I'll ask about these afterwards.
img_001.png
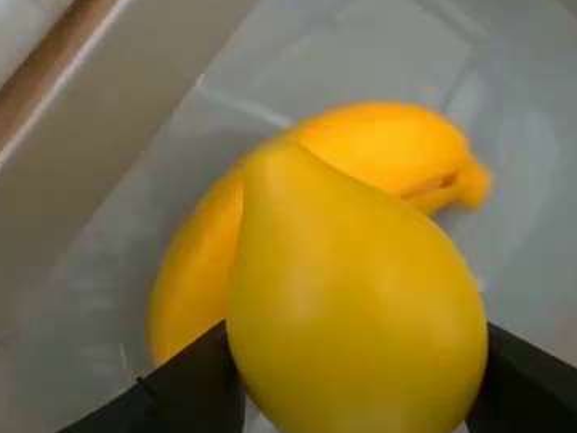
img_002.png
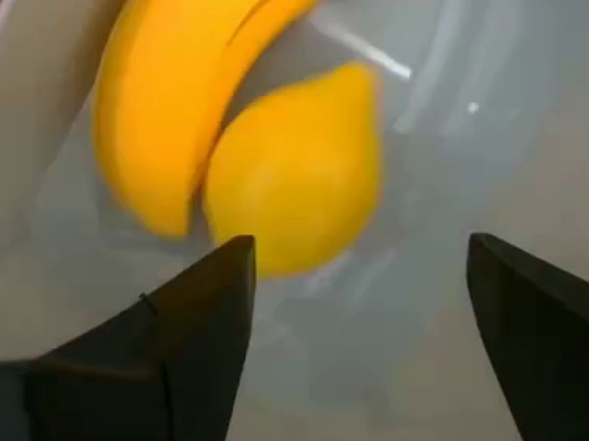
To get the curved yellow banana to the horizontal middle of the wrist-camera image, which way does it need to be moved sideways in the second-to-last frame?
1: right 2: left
2
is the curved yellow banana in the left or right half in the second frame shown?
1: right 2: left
2
